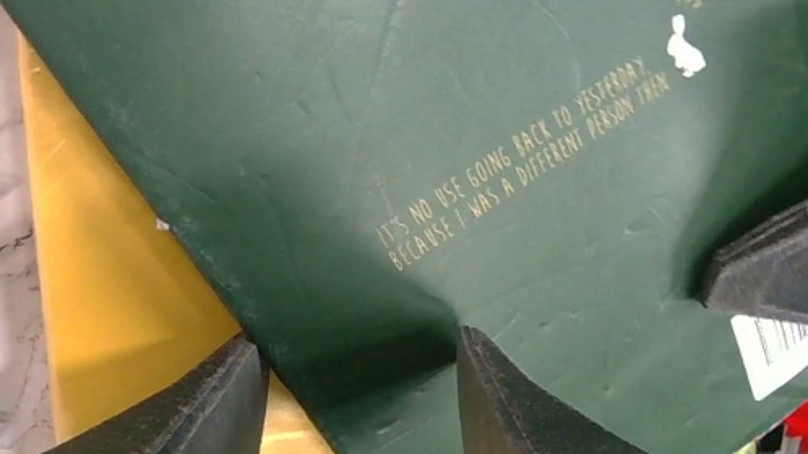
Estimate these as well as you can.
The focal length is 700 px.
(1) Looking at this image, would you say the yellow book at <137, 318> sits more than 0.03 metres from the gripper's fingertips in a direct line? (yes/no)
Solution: Yes.
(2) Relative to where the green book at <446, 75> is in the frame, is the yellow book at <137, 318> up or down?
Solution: Down.
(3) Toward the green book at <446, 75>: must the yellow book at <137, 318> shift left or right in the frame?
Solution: Right.
